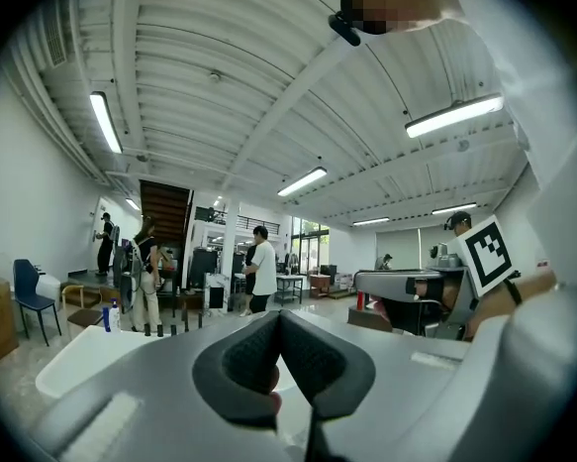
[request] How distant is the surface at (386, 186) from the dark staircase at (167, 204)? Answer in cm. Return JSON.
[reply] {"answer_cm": 541}
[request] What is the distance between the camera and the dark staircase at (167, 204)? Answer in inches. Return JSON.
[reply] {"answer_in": 125}
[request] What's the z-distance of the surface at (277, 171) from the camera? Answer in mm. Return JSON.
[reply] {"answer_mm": 2831}
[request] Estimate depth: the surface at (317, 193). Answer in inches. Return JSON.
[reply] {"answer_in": 137}
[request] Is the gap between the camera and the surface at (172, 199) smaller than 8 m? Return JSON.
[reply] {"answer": true}
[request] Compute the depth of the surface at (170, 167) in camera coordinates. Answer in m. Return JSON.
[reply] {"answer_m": 2.48}
